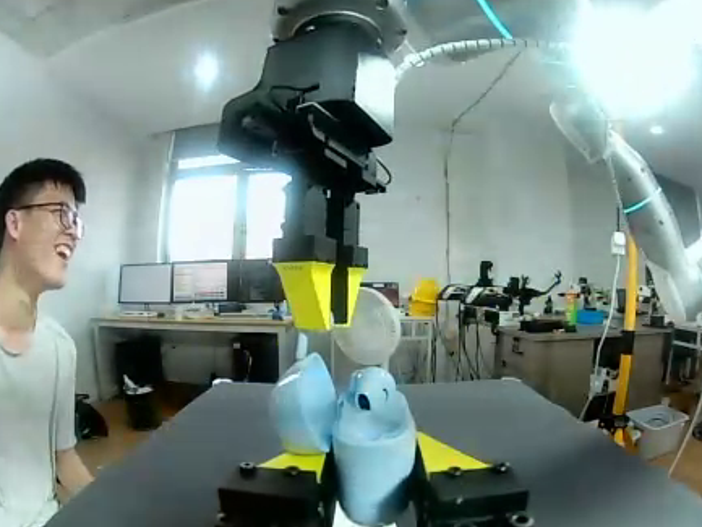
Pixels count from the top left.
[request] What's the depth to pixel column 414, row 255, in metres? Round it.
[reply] About 2.82 m.
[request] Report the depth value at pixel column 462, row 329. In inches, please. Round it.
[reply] Depth: 90 in.
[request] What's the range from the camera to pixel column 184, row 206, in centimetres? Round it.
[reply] 300 cm.
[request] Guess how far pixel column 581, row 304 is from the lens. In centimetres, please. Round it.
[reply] 210 cm, roughly.
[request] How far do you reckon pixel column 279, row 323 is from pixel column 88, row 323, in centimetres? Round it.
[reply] Estimated: 163 cm.
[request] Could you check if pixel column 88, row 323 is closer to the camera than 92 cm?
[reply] No
